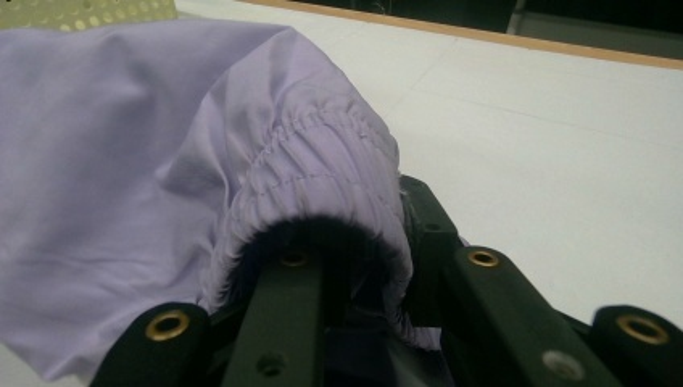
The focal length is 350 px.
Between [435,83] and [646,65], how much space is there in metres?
0.224

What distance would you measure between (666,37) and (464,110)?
1508 millimetres

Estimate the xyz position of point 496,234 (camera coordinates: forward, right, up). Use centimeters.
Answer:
(19.4, 8.7, -2.3)

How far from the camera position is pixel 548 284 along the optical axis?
0.170 meters

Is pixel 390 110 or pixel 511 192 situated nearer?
pixel 511 192

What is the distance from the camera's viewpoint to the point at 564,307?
16.1 cm

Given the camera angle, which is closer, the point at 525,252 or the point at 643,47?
the point at 525,252

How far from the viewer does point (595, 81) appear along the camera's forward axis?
0.329 metres

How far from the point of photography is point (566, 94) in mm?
312

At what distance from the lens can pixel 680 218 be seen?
0.201m

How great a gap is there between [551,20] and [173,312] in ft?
5.738

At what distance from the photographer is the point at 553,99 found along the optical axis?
0.306 m

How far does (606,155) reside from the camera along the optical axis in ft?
0.804

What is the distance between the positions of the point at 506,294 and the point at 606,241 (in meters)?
0.173

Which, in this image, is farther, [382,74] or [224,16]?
[224,16]

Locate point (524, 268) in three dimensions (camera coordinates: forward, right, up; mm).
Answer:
(177, 93, -38)

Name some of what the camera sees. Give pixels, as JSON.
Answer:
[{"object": "gathered hem", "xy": [314, 162]}]

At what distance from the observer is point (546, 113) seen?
0.946 feet
